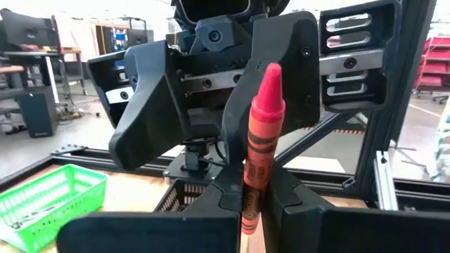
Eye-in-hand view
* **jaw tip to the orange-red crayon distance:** 5.4 centimeters
